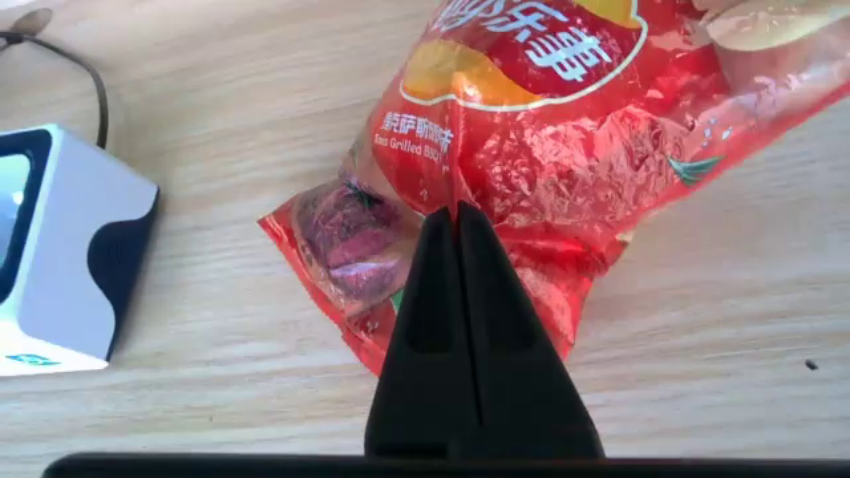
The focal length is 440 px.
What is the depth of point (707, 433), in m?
0.163
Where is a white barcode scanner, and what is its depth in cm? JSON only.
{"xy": [77, 201], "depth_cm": 22.0}
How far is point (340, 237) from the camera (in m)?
0.168
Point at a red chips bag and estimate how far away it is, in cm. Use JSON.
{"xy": [567, 108], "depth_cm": 12.2}
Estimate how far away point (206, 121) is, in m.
0.297
